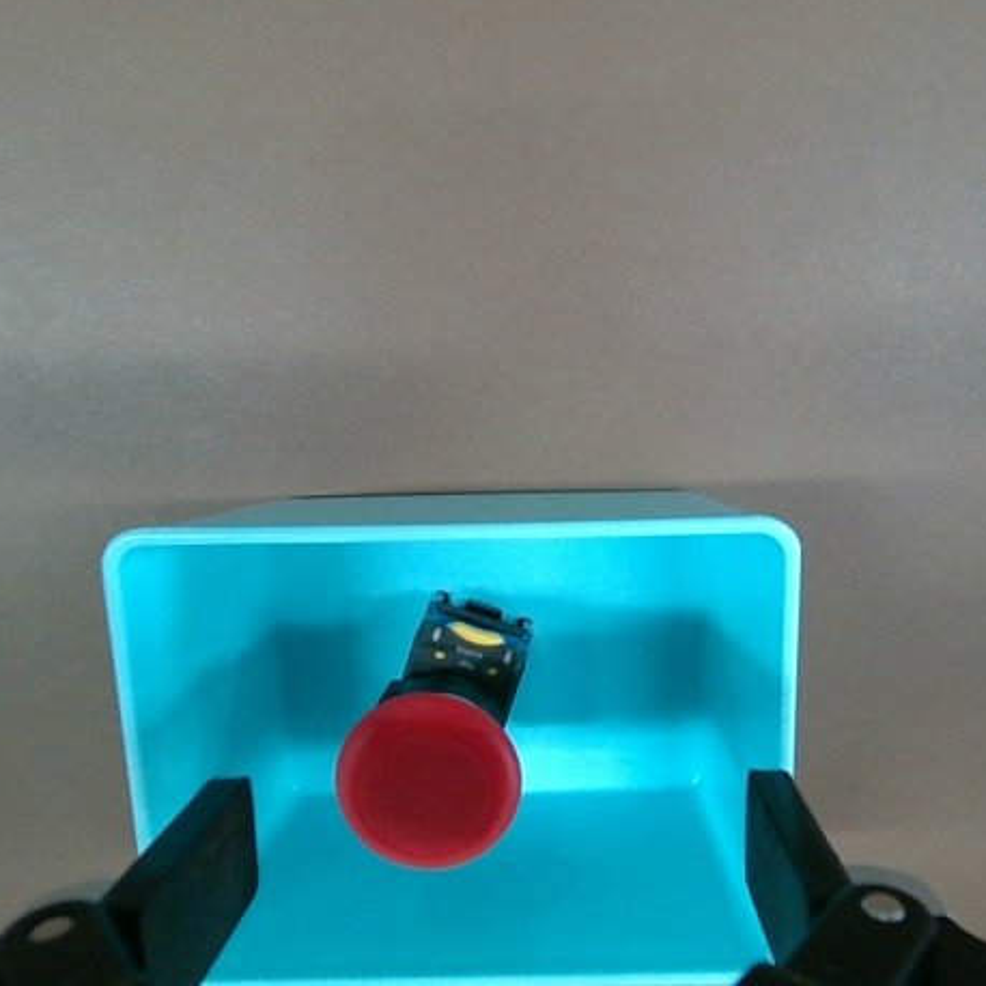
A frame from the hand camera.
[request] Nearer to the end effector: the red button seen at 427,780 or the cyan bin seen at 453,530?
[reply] the red button
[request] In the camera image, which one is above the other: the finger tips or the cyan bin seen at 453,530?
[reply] the cyan bin seen at 453,530
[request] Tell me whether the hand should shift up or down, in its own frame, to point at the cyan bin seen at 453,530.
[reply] up
